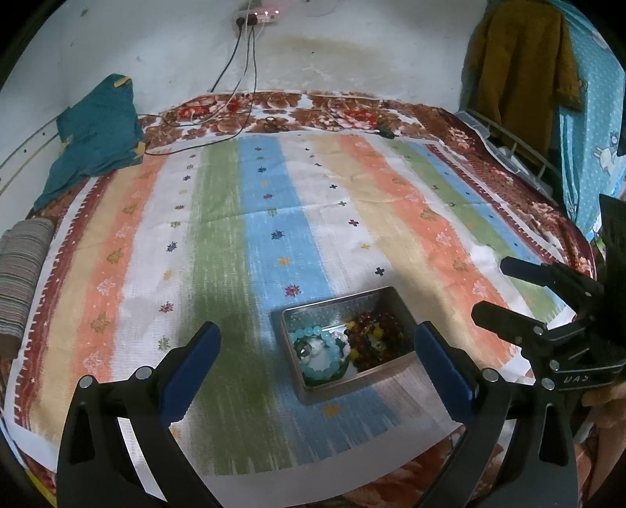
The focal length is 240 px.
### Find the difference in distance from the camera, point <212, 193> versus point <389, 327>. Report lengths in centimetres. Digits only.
17.9

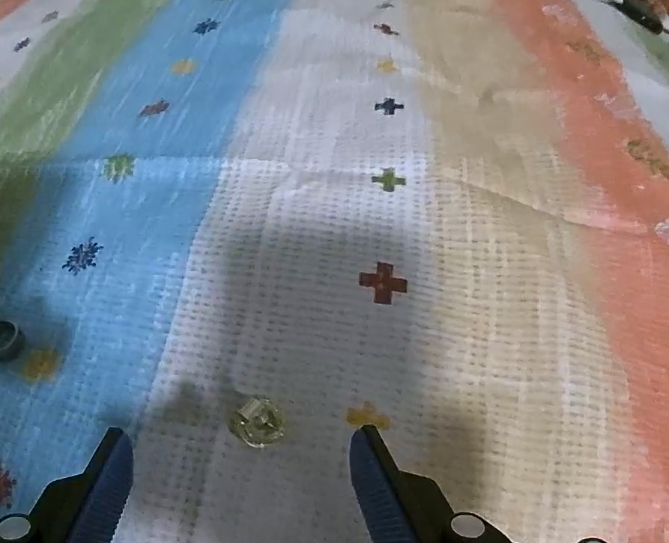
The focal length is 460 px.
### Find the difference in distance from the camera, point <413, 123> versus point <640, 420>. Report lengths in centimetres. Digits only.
8.8

